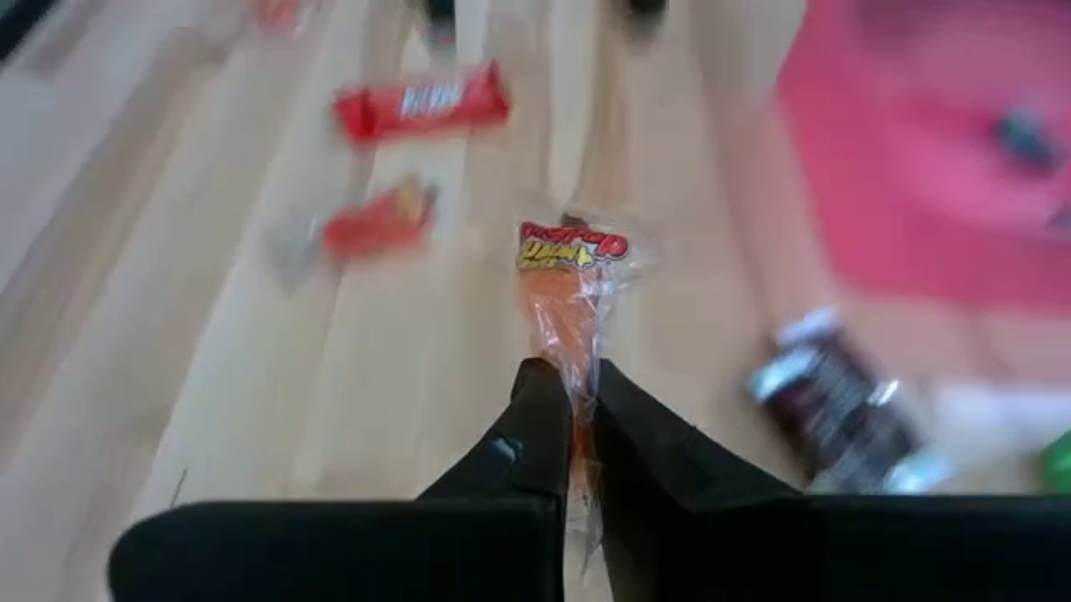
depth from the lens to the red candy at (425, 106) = 276mm
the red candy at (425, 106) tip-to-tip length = 86mm
